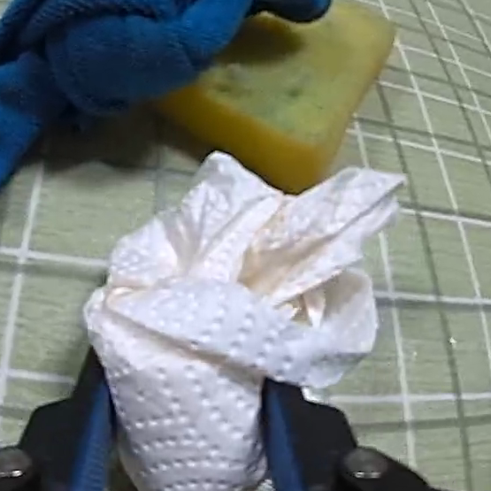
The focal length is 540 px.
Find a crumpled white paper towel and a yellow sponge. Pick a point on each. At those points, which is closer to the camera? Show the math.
Crumpled white paper towel: at (236, 319), depth ≈ 10.5 cm
Yellow sponge: at (280, 87), depth ≈ 17.0 cm
Comparison: 10.5 < 17.0
Answer: crumpled white paper towel
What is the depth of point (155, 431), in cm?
10.3
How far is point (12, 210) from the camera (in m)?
0.150
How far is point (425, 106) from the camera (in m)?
0.214
